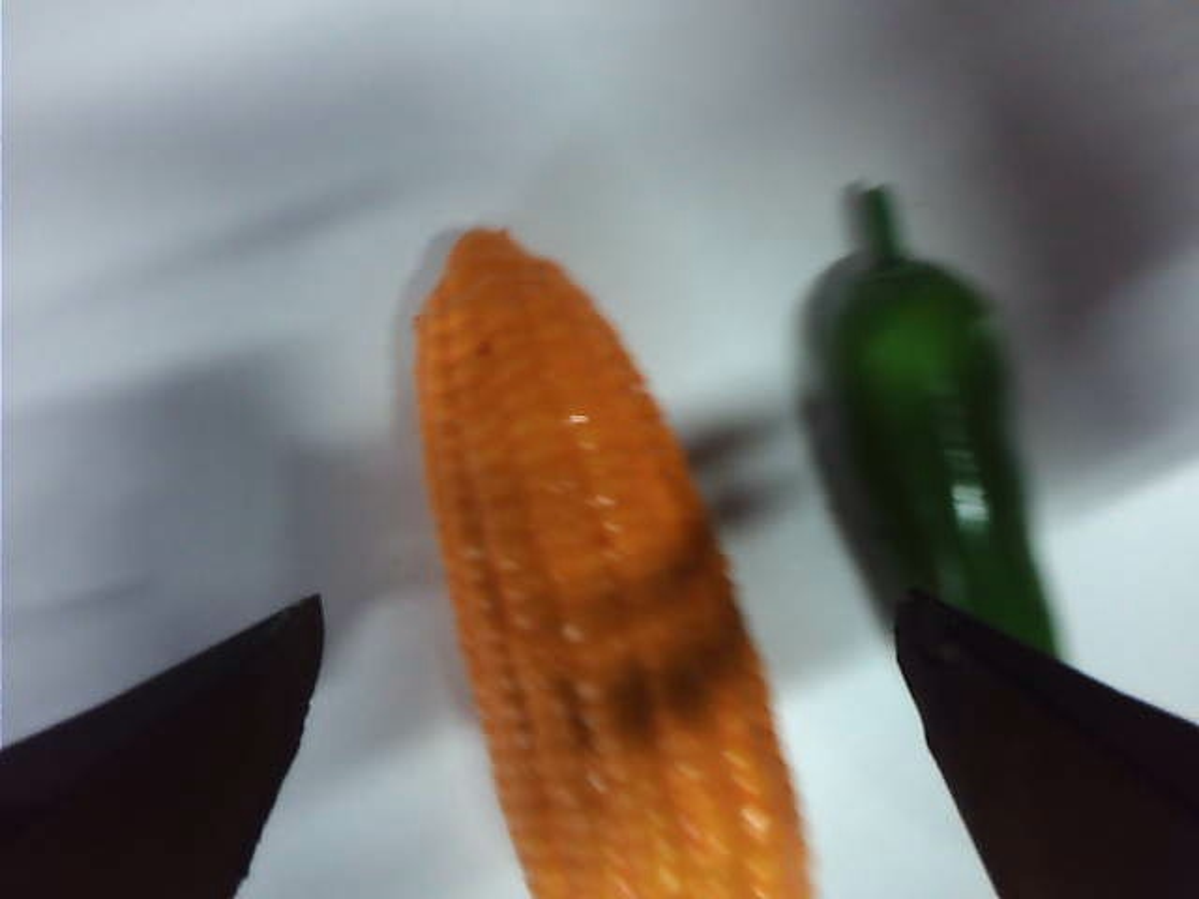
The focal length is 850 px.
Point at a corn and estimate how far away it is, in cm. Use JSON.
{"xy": [622, 697], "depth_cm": 13.3}
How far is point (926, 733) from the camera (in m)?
0.095
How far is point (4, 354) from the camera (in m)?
0.176
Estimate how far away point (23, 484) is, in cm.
17.6
